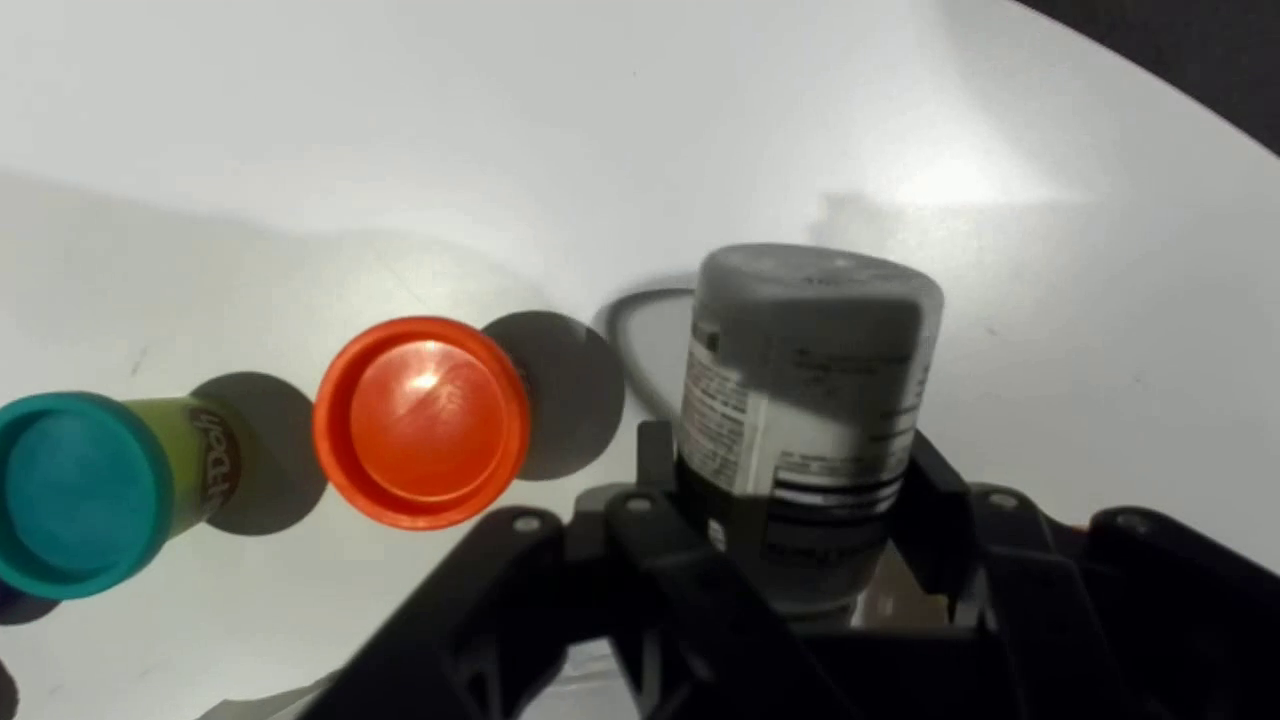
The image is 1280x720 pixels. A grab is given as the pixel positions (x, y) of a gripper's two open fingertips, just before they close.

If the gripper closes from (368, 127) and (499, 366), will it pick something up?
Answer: No

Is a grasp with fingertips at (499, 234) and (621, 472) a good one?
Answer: No

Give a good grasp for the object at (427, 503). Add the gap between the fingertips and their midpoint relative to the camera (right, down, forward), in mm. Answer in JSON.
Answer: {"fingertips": [[394, 287], [515, 523]], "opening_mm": 73, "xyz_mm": [-52, 12, 202]}

